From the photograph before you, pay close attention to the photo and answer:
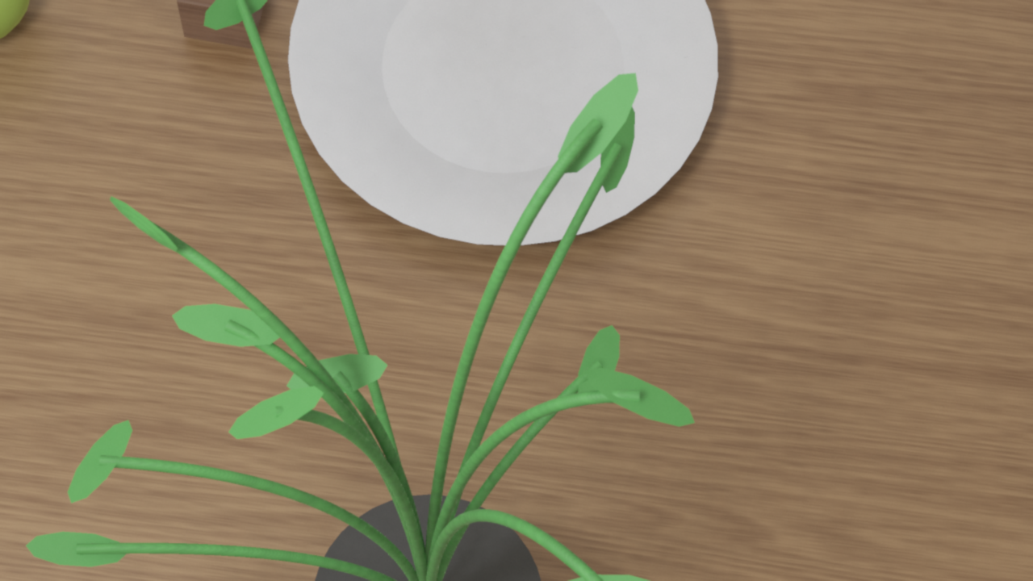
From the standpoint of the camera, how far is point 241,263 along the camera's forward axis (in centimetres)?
98.1

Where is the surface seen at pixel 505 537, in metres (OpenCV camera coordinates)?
(-0.004, 0.098, 0.844)

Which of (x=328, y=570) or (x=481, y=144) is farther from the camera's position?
(x=481, y=144)

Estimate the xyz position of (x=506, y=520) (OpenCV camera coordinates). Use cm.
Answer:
(-0.3, 7.0, 64.7)

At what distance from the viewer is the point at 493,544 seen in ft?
2.763

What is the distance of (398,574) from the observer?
32.91 inches

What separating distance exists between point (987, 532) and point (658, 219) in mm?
207

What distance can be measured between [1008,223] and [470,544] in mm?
324

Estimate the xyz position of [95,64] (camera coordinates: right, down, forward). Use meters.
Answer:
(-0.202, -0.109, 1.023)

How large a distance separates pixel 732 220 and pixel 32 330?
0.326 m

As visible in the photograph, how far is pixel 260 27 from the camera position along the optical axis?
40.70 inches

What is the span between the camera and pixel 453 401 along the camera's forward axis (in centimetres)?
66.4

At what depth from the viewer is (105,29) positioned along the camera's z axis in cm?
103.1

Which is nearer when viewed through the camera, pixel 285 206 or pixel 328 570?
pixel 328 570

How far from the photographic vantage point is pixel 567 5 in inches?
40.93

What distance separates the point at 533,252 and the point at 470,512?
1.058ft

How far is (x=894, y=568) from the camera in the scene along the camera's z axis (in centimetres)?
92.9

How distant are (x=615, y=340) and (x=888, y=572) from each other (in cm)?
22.5

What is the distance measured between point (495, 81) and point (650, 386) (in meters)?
0.419

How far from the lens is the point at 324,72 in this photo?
100.9cm
